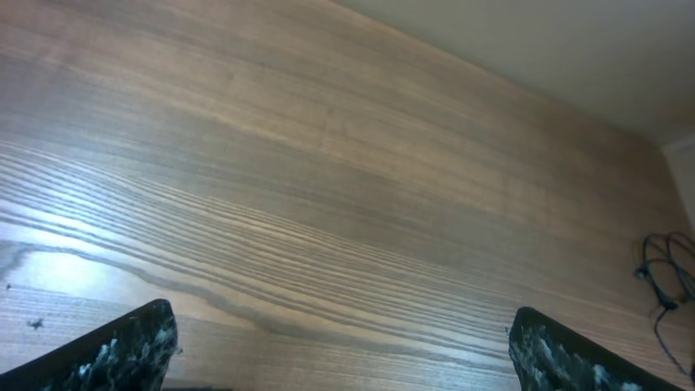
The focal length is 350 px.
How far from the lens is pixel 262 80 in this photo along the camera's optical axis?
57.9cm

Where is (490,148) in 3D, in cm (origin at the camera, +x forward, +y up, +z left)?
(71.5, 9.8, -28.9)

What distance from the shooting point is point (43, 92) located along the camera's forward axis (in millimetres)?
447

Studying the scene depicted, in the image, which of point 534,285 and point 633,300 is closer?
point 534,285

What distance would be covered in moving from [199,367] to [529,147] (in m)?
0.73

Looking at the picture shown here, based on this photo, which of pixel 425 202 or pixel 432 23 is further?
pixel 432 23

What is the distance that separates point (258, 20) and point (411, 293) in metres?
0.54

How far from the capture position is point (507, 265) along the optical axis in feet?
1.97

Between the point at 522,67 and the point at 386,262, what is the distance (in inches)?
24.38

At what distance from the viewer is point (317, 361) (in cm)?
43.2

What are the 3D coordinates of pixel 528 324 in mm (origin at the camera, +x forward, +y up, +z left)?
(88, -32, -45)

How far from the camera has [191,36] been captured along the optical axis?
56.7 centimetres

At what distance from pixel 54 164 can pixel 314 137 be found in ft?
1.11

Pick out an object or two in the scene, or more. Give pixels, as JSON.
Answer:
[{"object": "cables", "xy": [644, 264]}]

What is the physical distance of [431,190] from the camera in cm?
61.1

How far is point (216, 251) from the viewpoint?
44.3 cm

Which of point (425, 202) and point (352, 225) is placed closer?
point (352, 225)

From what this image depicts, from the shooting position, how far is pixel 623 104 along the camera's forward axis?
883mm
